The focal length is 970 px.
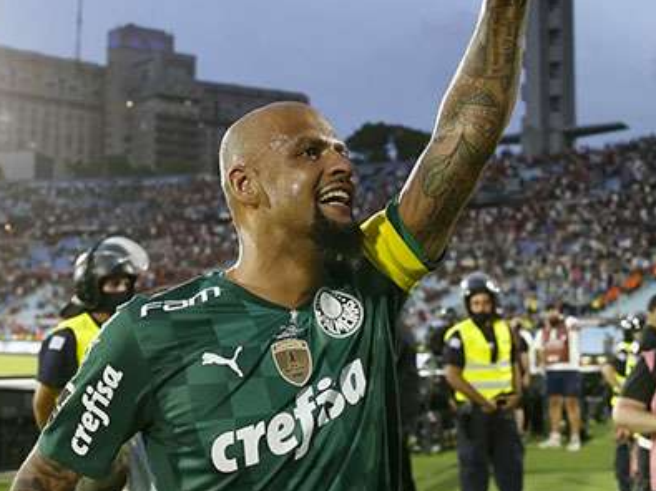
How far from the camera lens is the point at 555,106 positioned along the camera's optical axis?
55341mm

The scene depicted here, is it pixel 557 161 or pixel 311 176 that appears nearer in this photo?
pixel 311 176

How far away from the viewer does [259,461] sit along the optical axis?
1678mm

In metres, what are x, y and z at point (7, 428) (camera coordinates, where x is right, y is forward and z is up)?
(-3.58, 11.21, -2.05)

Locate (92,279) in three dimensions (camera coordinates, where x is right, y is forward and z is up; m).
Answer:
(-1.10, 4.65, -0.16)

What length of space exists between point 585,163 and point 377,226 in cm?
4644

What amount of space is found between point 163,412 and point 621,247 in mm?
36014

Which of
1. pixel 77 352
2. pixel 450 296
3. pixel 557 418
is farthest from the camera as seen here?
pixel 450 296

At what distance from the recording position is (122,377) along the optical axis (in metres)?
1.72

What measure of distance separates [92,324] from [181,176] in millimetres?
61395

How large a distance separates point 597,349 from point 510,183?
2513 centimetres

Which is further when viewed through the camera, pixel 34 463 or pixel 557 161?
pixel 557 161

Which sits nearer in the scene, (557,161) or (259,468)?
(259,468)

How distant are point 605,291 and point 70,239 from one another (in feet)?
110

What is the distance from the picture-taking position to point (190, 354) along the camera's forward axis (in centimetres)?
173

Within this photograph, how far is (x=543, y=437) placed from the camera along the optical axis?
50.5 feet

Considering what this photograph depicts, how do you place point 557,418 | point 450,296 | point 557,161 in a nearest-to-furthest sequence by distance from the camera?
point 557,418, point 450,296, point 557,161

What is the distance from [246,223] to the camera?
189 centimetres

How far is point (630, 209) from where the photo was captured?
39.2 m

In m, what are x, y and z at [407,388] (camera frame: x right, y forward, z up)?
(0.65, 7.82, -1.16)

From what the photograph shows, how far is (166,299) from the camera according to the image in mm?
1801

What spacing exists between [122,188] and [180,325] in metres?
62.4

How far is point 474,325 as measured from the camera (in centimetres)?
790
